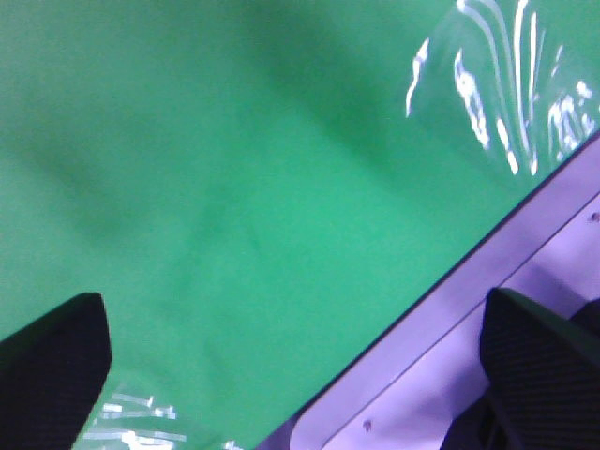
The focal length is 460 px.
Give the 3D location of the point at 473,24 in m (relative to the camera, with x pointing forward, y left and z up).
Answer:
(0.161, -0.061, 0.062)

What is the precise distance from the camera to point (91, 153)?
6.30 inches

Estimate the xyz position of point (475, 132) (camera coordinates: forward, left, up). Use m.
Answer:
(0.173, -0.066, 0.027)

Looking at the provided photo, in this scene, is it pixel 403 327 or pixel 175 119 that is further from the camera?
pixel 403 327

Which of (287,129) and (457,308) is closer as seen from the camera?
(287,129)

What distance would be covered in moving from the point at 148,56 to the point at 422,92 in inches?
3.74

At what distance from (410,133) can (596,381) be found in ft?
0.352

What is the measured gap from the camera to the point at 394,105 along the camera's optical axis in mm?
167

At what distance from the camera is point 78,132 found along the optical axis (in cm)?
15.7

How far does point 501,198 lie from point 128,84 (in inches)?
5.67

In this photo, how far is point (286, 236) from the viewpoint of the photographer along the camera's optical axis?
17.8 cm

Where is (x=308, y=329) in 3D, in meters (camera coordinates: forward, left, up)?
(0.192, -0.004, -0.052)

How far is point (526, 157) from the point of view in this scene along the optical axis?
179 millimetres

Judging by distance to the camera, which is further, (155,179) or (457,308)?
(457,308)

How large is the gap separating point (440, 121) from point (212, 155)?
8.4 centimetres

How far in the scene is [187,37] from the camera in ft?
0.500

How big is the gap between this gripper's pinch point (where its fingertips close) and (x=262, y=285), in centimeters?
6.4

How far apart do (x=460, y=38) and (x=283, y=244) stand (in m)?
0.097

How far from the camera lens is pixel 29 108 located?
0.503 ft

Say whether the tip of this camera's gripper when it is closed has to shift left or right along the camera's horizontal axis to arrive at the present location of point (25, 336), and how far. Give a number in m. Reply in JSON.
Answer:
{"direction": "left", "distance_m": 0.054}

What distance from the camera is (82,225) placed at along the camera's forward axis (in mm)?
167

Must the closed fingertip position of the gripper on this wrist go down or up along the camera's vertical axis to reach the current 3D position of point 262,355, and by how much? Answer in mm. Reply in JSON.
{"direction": "down", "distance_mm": 31}

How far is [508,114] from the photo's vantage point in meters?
0.173

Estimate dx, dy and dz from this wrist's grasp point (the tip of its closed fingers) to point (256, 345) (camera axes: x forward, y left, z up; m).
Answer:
(0.071, 0.017, -0.026)

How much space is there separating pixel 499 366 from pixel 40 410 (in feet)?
0.333
